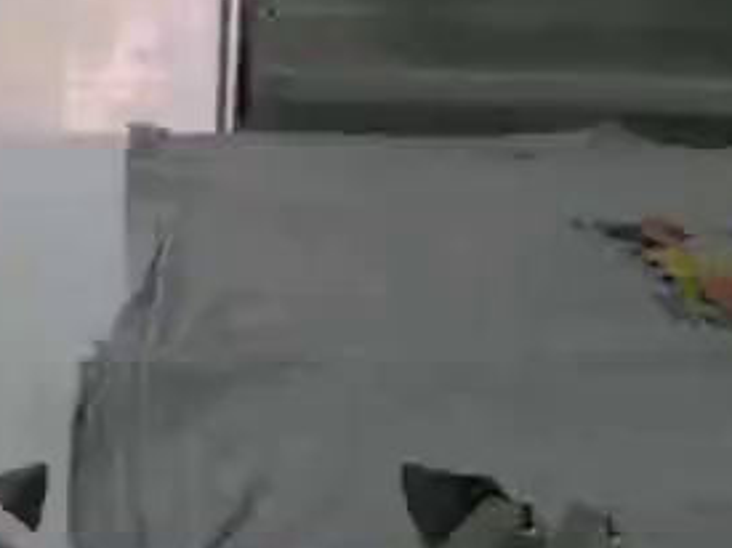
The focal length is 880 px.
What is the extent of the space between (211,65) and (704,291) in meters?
1.37

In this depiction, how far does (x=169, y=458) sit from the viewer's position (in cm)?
28.8

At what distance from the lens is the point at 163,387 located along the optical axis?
1.063 feet

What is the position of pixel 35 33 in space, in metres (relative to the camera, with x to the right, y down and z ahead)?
(-0.646, -0.477, 1.636)

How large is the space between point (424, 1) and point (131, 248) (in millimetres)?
1207

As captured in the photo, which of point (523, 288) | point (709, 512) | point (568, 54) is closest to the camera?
point (709, 512)

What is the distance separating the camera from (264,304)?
0.40 m

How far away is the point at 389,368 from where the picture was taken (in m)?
0.36

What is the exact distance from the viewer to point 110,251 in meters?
0.44

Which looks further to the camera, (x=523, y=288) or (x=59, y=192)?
(x=59, y=192)

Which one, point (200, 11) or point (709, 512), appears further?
point (200, 11)

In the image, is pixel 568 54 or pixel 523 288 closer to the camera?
pixel 523 288

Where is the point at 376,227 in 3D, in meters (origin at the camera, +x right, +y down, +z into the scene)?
(0.004, -0.026, 0.506)

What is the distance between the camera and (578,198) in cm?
58.8

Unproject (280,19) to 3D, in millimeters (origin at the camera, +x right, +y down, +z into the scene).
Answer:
(-145, -425, 1468)

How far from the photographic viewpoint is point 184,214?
49.7cm

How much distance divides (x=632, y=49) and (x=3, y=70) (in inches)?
44.72

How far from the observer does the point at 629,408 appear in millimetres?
357

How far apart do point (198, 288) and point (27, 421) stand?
12.7 centimetres

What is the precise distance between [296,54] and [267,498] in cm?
105.6

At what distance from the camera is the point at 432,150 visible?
652mm

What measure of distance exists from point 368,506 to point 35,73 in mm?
1605

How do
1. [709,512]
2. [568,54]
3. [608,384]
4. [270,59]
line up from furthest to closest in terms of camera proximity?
1. [568,54]
2. [270,59]
3. [608,384]
4. [709,512]
